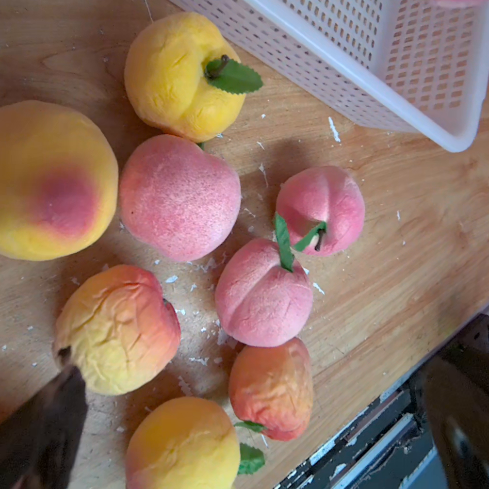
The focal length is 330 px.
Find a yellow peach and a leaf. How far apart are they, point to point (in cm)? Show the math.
Yellow peach: at (40, 161), depth ≈ 15.1 cm
Leaf: at (285, 256), depth ≈ 24.1 cm
Gap across the image ≈ 13.8 cm
Depth gap = 24.1 − 15.1 = 9.0 cm
Distance = √(gap across the image² + depth gap²) = √(13.8² + 9.0²) = 16.5 cm
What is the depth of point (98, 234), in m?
0.185
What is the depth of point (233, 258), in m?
0.249
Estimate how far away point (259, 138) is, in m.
0.304
